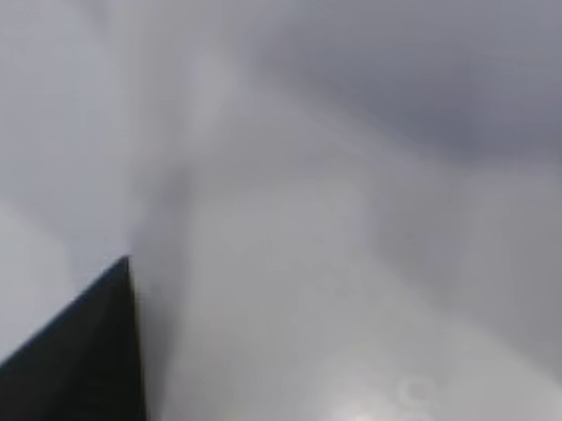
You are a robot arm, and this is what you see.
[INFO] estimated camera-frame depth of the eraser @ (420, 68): 9.5 cm.
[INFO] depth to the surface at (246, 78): 9.8 cm.
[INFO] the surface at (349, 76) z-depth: 9.6 cm.
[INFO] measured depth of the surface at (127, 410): 10.6 cm.
